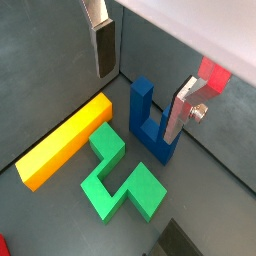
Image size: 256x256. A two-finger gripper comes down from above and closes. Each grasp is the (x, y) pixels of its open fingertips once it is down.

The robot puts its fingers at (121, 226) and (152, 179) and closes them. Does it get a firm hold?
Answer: No

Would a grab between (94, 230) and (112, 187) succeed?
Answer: Yes

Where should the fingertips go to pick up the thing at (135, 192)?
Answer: [[88, 213], [109, 187]]

